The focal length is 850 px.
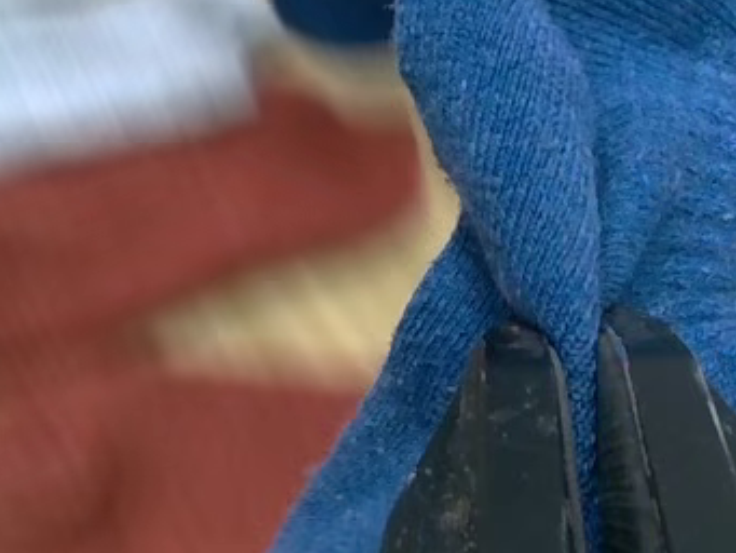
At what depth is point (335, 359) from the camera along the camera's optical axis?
298 mm

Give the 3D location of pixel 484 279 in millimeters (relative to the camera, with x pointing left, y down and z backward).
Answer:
(-14, 0, -101)

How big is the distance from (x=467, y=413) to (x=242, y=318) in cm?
23.5

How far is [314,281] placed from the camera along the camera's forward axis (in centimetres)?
31.5

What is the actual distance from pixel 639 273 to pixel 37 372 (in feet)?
0.725

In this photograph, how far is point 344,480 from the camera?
0.109m

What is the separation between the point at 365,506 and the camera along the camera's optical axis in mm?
103

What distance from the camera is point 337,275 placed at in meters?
0.318

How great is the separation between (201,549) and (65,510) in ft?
0.128

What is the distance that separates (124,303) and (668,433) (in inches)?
9.82

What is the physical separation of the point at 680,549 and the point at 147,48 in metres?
0.345

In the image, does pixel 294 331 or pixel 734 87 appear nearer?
pixel 734 87

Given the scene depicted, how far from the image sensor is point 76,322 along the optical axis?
0.291 meters

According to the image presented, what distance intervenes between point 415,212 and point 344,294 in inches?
1.82

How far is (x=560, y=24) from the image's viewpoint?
11.5 cm

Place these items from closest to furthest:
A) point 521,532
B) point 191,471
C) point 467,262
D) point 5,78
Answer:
point 521,532, point 467,262, point 191,471, point 5,78

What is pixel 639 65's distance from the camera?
0.393 feet

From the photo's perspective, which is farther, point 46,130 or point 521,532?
point 46,130

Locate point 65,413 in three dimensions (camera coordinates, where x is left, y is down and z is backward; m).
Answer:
(0.089, 0.041, -0.271)

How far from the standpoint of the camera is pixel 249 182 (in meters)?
0.333

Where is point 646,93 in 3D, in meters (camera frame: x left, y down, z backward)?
(-0.040, -0.026, -0.117)

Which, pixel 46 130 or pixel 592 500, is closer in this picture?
pixel 592 500

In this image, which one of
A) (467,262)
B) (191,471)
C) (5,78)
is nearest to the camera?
(467,262)
